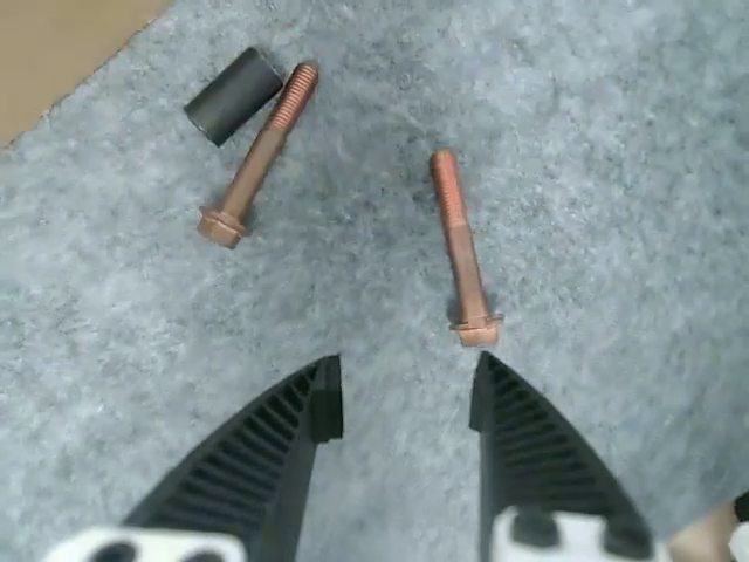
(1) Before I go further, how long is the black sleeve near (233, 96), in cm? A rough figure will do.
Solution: Looks like 3 cm.
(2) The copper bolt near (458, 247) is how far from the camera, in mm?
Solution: 201 mm or so.
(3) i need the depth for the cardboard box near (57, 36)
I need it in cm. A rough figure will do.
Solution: About 17 cm from the camera.
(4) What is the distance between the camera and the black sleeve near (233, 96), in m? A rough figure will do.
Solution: It's about 0.19 m away.
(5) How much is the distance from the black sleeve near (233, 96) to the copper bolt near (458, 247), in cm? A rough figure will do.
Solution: It comes to 10 cm.
